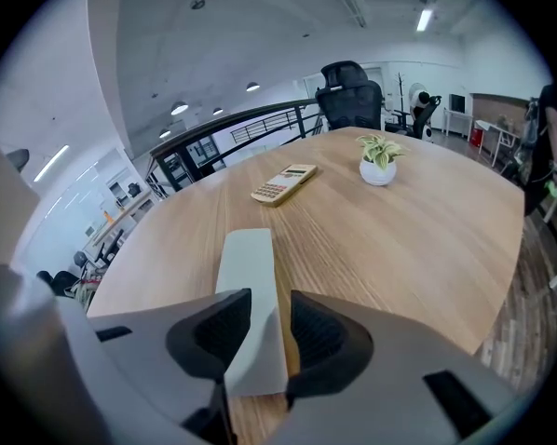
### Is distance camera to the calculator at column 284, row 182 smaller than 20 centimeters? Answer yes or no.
no

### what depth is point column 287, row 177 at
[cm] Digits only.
29.0

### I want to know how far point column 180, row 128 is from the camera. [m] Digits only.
4.310

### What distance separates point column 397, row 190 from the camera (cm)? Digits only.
19.0

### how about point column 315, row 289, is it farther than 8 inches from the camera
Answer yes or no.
no

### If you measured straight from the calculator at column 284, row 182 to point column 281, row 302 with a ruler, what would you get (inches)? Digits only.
8.5

